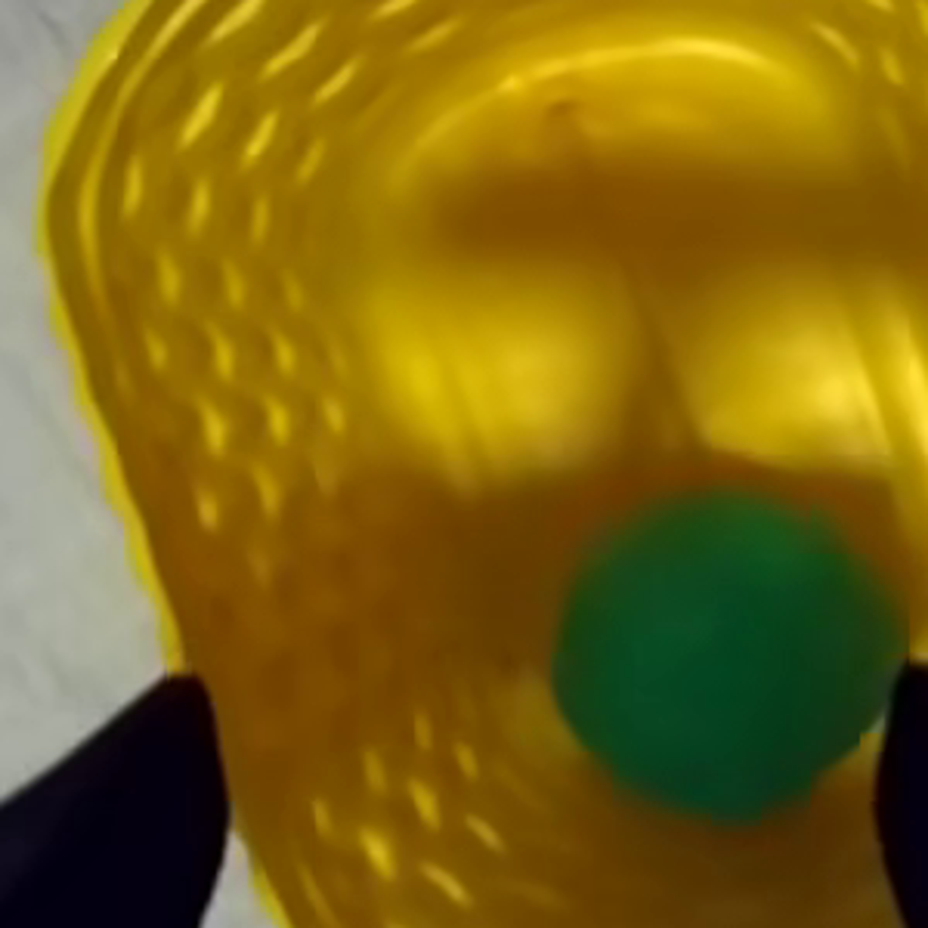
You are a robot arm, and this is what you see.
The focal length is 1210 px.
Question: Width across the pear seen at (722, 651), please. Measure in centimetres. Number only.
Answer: 6.5

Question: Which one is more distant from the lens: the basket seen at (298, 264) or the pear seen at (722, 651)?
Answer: basket

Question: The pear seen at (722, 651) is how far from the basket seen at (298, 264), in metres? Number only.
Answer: 0.126

